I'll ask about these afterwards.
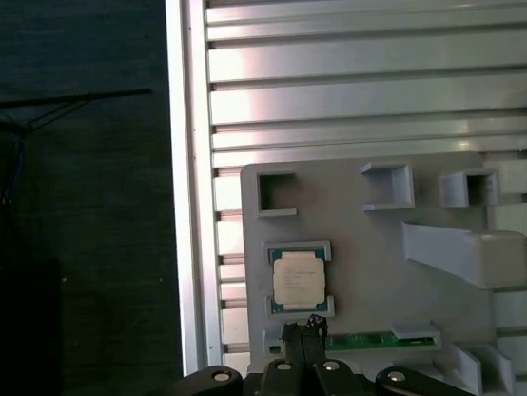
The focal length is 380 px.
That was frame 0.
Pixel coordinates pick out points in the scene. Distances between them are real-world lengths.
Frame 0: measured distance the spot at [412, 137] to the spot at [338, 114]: 7.0 cm
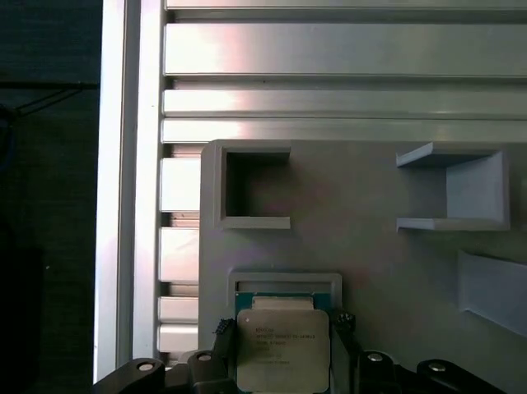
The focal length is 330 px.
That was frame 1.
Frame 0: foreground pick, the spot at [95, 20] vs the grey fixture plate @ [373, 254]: the grey fixture plate @ [373, 254]
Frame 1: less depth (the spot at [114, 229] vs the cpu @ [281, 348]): the cpu @ [281, 348]
